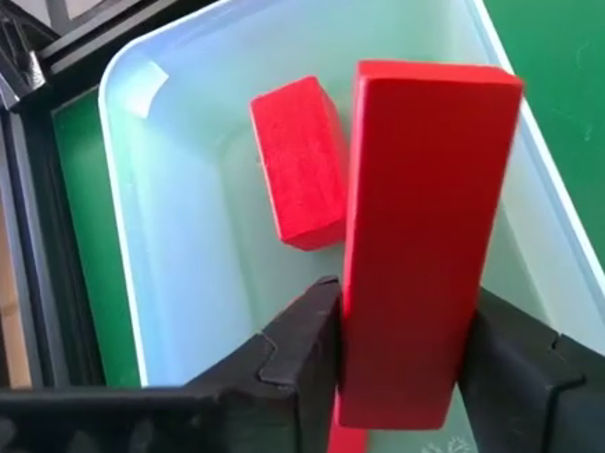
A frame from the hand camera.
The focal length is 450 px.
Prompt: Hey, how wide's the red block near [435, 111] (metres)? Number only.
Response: 0.024

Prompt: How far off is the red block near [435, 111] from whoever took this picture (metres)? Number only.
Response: 0.068

